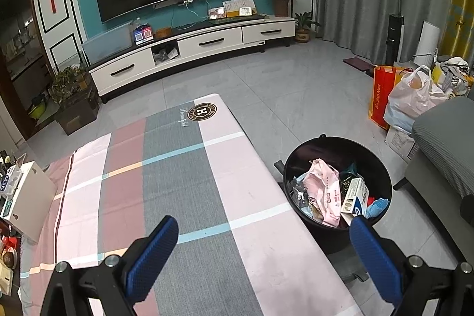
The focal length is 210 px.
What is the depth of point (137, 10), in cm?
127.4
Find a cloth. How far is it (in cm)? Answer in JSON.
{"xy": [232, 306], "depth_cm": 24.2}
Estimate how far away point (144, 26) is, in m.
1.319
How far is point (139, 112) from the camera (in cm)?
133.2
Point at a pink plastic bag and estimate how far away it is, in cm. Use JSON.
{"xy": [321, 181], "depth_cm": 36.7}
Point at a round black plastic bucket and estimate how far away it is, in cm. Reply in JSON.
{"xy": [339, 152], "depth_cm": 46.0}
